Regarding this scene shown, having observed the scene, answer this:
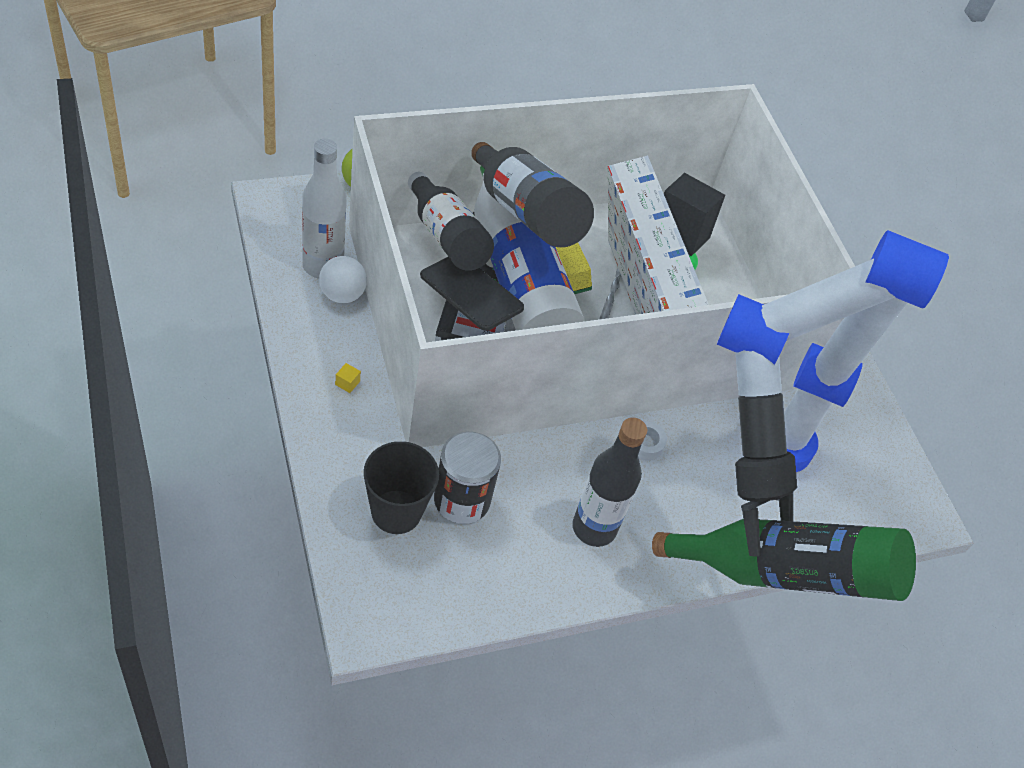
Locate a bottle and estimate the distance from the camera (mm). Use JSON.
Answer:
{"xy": [323, 211], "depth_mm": 1630}

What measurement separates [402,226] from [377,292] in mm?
206

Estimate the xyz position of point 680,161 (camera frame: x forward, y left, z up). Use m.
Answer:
(1.875, -0.262, 0.346)

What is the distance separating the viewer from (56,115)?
3022 mm

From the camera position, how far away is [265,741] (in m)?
2.189

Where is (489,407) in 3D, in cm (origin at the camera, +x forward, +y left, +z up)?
(156.3, 2.9, -3.0)

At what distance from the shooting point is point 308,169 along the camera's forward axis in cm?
303.6

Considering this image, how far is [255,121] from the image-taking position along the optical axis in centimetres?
310.8

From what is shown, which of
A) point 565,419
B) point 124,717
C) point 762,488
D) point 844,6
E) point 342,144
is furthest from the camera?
point 844,6

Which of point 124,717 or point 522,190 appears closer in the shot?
point 522,190

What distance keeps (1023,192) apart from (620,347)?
230.0 centimetres

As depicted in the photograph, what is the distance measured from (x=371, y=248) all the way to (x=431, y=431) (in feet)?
0.890

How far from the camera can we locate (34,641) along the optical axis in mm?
2236

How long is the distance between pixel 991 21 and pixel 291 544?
2.832m

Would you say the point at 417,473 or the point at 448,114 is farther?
the point at 448,114

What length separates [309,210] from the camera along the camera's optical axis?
1.636 metres

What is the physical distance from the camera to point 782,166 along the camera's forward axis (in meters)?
1.727

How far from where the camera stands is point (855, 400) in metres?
1.750
